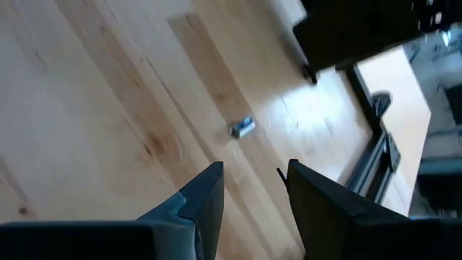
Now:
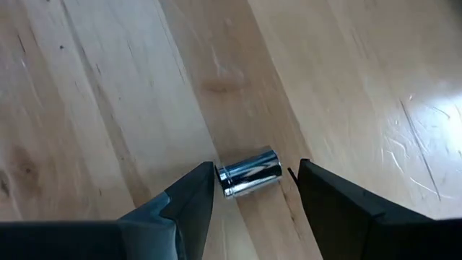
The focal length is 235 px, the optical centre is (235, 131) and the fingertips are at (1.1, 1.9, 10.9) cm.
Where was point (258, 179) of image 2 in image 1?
[250, 123]
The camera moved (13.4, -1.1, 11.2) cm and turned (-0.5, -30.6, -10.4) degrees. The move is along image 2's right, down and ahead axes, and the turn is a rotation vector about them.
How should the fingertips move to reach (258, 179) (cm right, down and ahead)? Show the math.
In image 1: (250, 123)
Lens distortion: small
Without the rotation = (250, 123) rotated by (0.5, 30.6, 10.4) degrees = (396, 136)
Disparity in x = 396 - 258 = 138 px
Pixels from centre = 396 - 235 = 161 px
Depth = (focal length * move right - pixels from centre * move ahead) / disparity = (235 * 13.4 - 161 * 11.2) / 138 = (3149 - 1803.2) / 138 = 1345.8 / 138 = 9.8 cm
Right of the camera = (x - centre x) * depth / focal length = (258 - 235) * 9.8 / 235 = 1.0 cm
Down from the camera = (y - centre y) * depth / focal length = (179 - 131) * 9.8 / 235 = 2.0 cm
From the fingertips = (right, down, depth) - fingertips = (1.0, 2.0, 9.8) - (1.1, 1.9, 10.9) = (-0.1, 0.1, -1.1) cm
If I closed now, would that point be between the fingertips? yes
